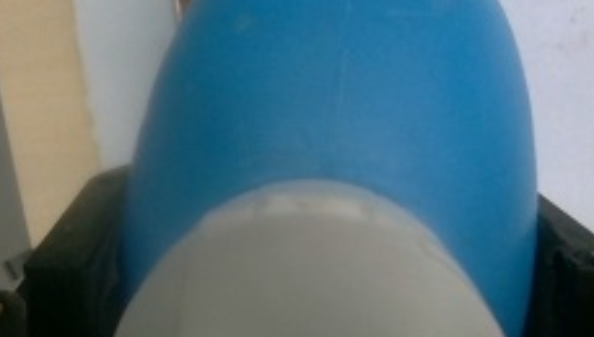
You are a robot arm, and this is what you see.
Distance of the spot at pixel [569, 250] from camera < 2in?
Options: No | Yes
No
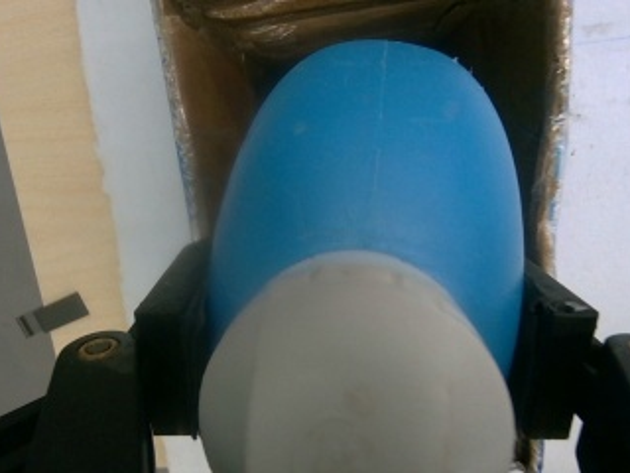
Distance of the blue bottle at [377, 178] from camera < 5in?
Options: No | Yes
Yes
